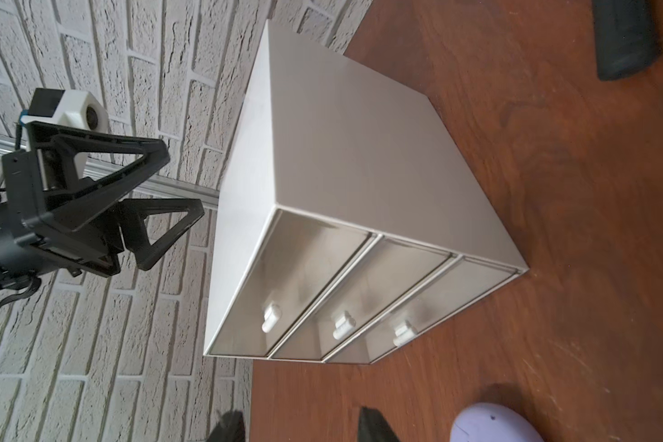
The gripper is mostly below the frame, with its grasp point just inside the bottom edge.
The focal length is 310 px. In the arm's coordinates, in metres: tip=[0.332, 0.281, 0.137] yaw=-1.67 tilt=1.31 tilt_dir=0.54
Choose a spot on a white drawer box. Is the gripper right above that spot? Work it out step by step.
White drawer box: pixel (361, 236)
Spot straight below the gripper: (554, 422)
Error right in the image ≈ 0.002 m
Error up in the image ≈ 0.068 m
Image right, in the arm's axes = (cos(yaw), sin(yaw)) = (cos(-1.67), sin(-1.67)) = (-0.099, -0.995)
Image up, in the arm's axes = (-sin(yaw), cos(yaw)) = (0.995, -0.099)
Move = error right × image right + error up × image up = 0.002 × (-0.099, -0.995) + 0.068 × (0.995, -0.099) = (0.067, -0.009) m
Goal = tip + move = (0.332, 0.281) + (0.067, -0.009) = (0.399, 0.272) m
Length of the move = √(0.067² + (-0.009)²) = 0.068 m
Lined up (within 0.02 m)? 0.068 ≥ 0.02, so no
